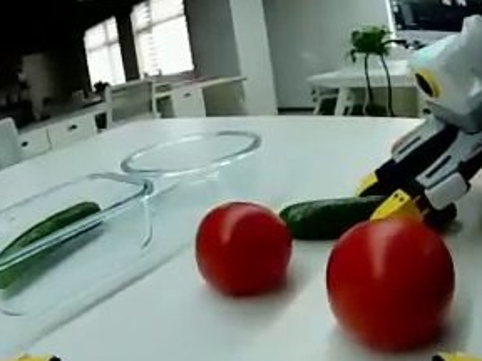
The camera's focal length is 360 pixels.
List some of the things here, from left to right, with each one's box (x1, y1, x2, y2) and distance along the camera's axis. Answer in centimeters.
1. white cabinet: [20, 129, 52, 159], 213.3 cm
2. white cabinet: [47, 114, 99, 149], 237.4 cm
3. white chair: [104, 79, 157, 129], 270.1 cm
4. clear glass container: [120, 130, 268, 251], 35.1 cm
5. white cabinet: [169, 85, 206, 117], 314.2 cm
6. red tomato: [196, 202, 291, 296], 22.6 cm
7. white chair: [311, 85, 338, 115], 255.0 cm
8. red tomato: [326, 217, 455, 353], 15.3 cm
9. white chair: [333, 87, 367, 117], 219.5 cm
10. green potted plant: [348, 25, 398, 117], 253.7 cm

